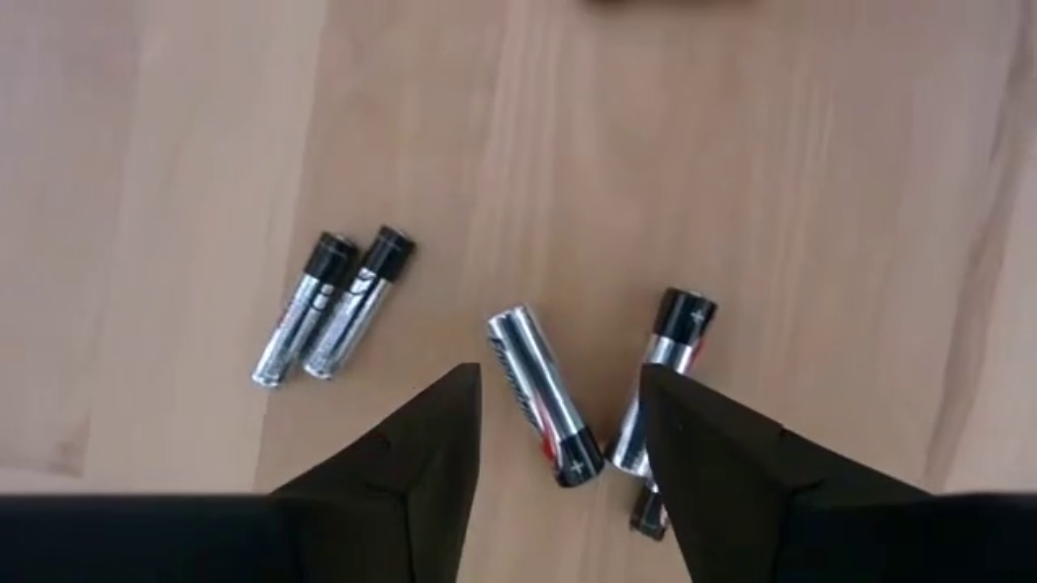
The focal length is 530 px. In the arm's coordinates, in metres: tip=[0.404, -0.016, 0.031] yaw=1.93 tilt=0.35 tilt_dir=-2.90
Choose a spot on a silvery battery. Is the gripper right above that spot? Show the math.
Silvery battery: pixel (682, 318)
Where the gripper would land: (558, 370)
Offset right in the picture ≈ 0.031 m
Offset up in the picture ≈ 0.014 m
Picture right, in the arm's axes = (cos(yaw), sin(yaw)) = (cos(1.93), sin(1.93)) = (-0.352, 0.936)
Picture up, in the arm's axes = (-sin(yaw), cos(yaw)) = (-0.936, -0.352)
Move = offset right × picture right + offset up × picture up = 0.031 × (-0.352, 0.936) + 0.014 × (-0.936, -0.352) = (-0.024, 0.024) m
Target = tip + move = (0.404, -0.016) + (-0.024, 0.024) = (0.380, 0.008) m
Distance to move = √((-0.024)² + 0.024²) = 0.034 m
Lined up (within 0.02 m)? 0.034 ≥ 0.02, so no
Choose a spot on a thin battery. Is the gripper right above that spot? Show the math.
Thin battery: pixel (386, 256)
Where the gripper would land: (558, 370)
Offset right in the picture ≈ -0.044 m
Offset up in the picture ≈ 0.030 m
Picture right, in the arm's axes = (cos(yaw), sin(yaw)) = (cos(1.93), sin(1.93)) = (-0.352, 0.936)
Picture up, in the arm's axes = (-sin(yaw), cos(yaw)) = (-0.936, -0.352)
Move = offset right × picture right + offset up × picture up = -0.044 × (-0.352, 0.936) + 0.030 × (-0.936, -0.352) = (-0.013, -0.052) m
Target = tip + move = (0.404, -0.016) + (-0.013, -0.052) = (0.391, -0.068) m
Distance to move = √((-0.013)² + (-0.052)²) = 0.054 m
Lined up (within 0.02 m)? 0.054 ≥ 0.02, so no
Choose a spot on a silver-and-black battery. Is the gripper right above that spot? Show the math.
Silver-and-black battery: pixel (567, 442)
Where the gripper would land: (558, 370)
Offset right in the picture ≈ 0.002 m
Offset up in the picture ≈ -0.019 m
Picture right, in the arm's axes = (cos(yaw), sin(yaw)) = (cos(1.93), sin(1.93)) = (-0.352, 0.936)
Picture up, in the arm's axes = (-sin(yaw), cos(yaw)) = (-0.936, -0.352)
Move = offset right × picture right + offset up × picture up = 0.002 × (-0.352, 0.936) + (-0.019) × (-0.936, -0.352) = (0.017, 0.009) m
Target = tip + move = (0.404, -0.016) + (0.017, 0.009) = (0.421, -0.007) m
Distance to move = √(0.017² + 0.009²) = 0.019 m
Lined up (within 0.02 m)? 0.019 < 0.02, so yes
